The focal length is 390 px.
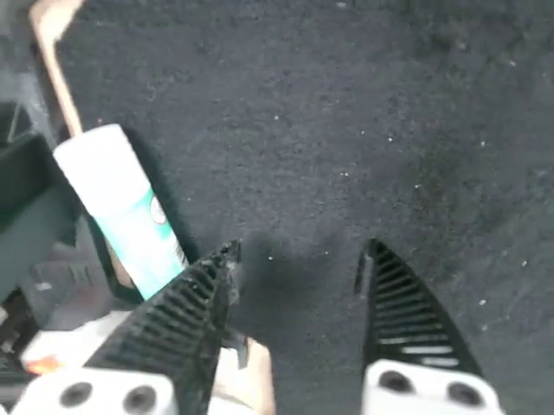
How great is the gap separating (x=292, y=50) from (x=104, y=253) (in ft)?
0.333

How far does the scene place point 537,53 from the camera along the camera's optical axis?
0.108 meters

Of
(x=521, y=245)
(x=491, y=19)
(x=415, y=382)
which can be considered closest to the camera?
(x=415, y=382)

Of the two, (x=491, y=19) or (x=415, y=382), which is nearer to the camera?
(x=415, y=382)

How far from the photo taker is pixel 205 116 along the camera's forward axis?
121 mm

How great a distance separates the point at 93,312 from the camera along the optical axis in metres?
0.163

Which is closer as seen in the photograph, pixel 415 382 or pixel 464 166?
pixel 415 382

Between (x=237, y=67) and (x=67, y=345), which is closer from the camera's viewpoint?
(x=237, y=67)

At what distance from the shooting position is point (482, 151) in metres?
0.122

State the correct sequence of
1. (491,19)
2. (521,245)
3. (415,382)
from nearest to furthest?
(415,382), (491,19), (521,245)

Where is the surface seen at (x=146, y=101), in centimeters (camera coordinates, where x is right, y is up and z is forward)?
(-3.8, 3.1, 12.0)

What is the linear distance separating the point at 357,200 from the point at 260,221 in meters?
0.034

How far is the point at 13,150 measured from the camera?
0.114m

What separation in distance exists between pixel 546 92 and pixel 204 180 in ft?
0.347

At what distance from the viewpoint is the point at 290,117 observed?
4.71 inches

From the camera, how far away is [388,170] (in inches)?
4.97

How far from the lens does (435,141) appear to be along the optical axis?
0.397 ft

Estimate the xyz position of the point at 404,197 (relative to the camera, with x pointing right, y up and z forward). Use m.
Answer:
(0.044, 0.002, 0.131)

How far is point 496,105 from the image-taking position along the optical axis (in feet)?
0.377

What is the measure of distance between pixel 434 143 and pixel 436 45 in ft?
0.095

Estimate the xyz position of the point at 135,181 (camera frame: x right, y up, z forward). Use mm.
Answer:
(-42, 7, 120)

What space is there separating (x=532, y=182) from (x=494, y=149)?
1.9 centimetres
